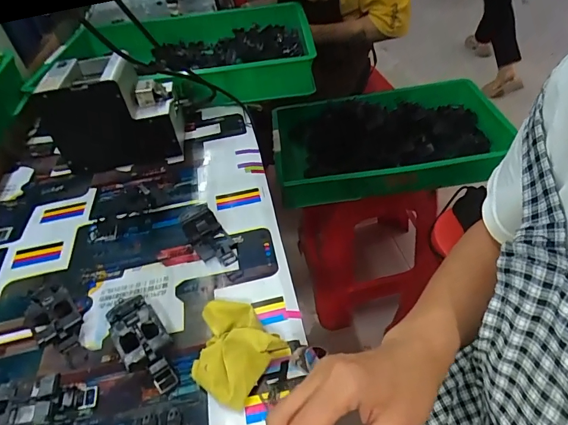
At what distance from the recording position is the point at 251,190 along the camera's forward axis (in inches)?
23.02

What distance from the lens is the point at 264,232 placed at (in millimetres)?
521

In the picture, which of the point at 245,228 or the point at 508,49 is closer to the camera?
the point at 245,228

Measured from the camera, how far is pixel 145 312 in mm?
413

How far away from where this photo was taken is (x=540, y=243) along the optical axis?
0.823ft

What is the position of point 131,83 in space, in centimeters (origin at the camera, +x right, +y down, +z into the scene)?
(-23.5, -19.8, 62.1)

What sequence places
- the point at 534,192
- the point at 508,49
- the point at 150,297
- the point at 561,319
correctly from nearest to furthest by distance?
the point at 561,319 → the point at 534,192 → the point at 150,297 → the point at 508,49

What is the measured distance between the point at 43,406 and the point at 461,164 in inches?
32.46

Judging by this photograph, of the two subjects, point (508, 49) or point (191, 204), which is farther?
point (508, 49)

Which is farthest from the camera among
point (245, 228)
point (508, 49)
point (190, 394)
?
point (508, 49)

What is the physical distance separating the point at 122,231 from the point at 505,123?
0.939 m

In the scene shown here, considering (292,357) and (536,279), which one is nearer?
(536,279)

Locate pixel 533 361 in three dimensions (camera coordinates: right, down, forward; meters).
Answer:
(0.156, 0.093, 0.252)

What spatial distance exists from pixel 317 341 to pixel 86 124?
3.152 feet

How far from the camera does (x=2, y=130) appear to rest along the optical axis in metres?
0.666

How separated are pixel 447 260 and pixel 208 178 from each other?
0.356 meters

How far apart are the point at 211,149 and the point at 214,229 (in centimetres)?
20.1

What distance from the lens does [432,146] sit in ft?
3.174

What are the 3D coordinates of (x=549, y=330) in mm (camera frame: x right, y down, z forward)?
(159, 71, 242)

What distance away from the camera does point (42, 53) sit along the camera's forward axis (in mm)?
994

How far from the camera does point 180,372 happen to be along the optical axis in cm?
38.8

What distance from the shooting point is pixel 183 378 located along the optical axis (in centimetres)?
38.4

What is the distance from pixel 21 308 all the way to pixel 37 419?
0.525 feet
